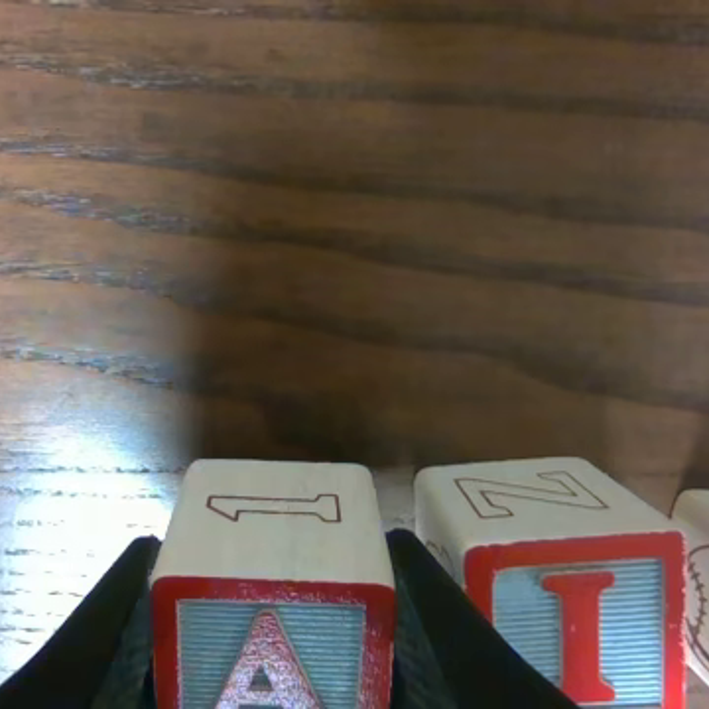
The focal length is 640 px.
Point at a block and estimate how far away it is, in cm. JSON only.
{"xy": [274, 578], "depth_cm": 7.4}
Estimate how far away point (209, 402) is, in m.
0.11
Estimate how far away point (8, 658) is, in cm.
12.2
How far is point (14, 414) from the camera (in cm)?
11.4
